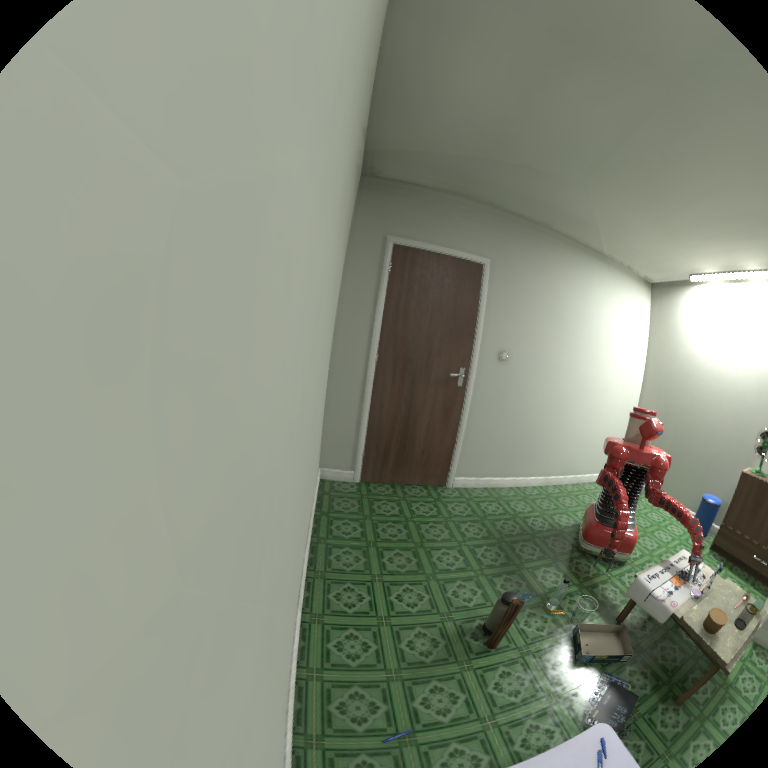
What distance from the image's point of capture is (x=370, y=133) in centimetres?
148.4

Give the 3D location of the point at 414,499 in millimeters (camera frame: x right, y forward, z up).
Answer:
(246, 2273, -931)

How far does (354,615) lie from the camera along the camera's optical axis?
1059 mm

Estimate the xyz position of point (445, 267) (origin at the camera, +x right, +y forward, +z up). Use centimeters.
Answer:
(50.1, 226.6, 94.8)

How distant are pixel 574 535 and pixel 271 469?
2.363m

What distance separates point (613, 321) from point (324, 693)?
381.1cm

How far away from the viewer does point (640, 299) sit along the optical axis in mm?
2590

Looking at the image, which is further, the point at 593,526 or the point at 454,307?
the point at 454,307

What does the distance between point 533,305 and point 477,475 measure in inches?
64.97

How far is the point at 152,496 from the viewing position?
4.89 inches

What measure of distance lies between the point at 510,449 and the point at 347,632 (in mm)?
2177

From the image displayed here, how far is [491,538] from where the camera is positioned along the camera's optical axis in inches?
70.26

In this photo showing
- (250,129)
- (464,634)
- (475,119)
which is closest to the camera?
(250,129)

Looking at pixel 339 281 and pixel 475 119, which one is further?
pixel 339 281

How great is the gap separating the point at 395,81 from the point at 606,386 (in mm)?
3355

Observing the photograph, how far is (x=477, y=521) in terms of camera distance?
6.579 feet

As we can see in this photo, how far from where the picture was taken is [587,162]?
3.977 feet

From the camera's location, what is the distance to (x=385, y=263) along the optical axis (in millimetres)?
2188

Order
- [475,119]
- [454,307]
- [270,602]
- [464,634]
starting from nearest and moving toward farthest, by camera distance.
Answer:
[270,602] → [464,634] → [475,119] → [454,307]

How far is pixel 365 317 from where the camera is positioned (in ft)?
7.382

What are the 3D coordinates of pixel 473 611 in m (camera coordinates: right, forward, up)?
(0.441, 1.122, -1.120)

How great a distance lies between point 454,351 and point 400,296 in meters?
0.625

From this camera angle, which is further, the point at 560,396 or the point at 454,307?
the point at 560,396
